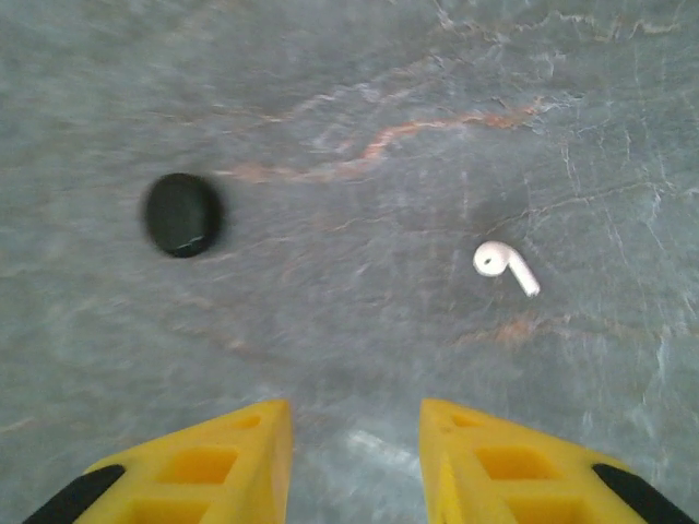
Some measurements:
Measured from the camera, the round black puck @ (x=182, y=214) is 24 centimeters away.
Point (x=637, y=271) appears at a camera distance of 19 centimeters.
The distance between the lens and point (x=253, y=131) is 24 centimeters.
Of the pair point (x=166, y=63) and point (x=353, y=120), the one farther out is point (x=166, y=63).
